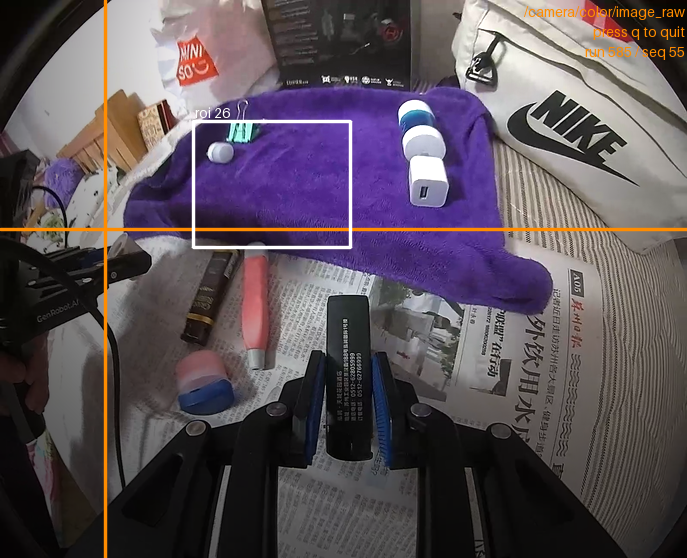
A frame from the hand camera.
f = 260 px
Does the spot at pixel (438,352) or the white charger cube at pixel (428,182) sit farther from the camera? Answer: white charger cube at pixel (428,182)
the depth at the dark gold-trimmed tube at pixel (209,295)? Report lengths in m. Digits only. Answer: 0.165
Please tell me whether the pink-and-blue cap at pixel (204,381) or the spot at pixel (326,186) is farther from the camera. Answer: spot at pixel (326,186)
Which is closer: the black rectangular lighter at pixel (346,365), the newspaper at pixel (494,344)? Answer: black rectangular lighter
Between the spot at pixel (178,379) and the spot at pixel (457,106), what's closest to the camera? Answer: spot at pixel (178,379)
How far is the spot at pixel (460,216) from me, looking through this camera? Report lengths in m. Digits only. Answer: 0.172
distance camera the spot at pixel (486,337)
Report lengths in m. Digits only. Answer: 0.141
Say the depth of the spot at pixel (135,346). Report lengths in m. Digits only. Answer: 0.160
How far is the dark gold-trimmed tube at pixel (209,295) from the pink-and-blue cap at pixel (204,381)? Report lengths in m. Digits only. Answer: 0.063
